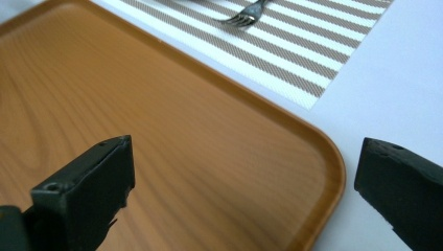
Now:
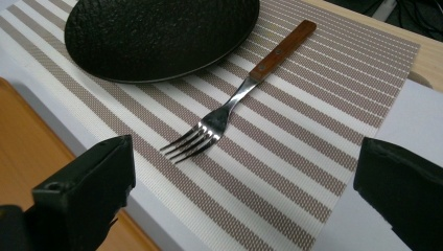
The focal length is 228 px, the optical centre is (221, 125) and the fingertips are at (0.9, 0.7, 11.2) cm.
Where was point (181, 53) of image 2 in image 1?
out of view
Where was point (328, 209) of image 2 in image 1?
[335, 71]
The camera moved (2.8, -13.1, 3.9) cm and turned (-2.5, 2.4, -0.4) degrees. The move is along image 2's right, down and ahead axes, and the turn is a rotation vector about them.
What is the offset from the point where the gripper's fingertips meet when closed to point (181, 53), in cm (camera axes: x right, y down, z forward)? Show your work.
In image 1: out of view, so can't triangulate
Estimated depth ~ 22.4 cm
Right of the camera = (x - centre x) * depth / focal length = (181 - 221) * 22.4 / 228 = -3.9 cm
Down from the camera = (y - centre y) * depth / focal length = (53 - 125) * 22.4 / 228 = -7.1 cm
Offset = (right, down, depth) - fingertips = (-3.9, -7.1, 22.4) - (0.9, 0.7, 11.2) = (-4.8, -7.8, 11.2) cm
Between the fingers? no
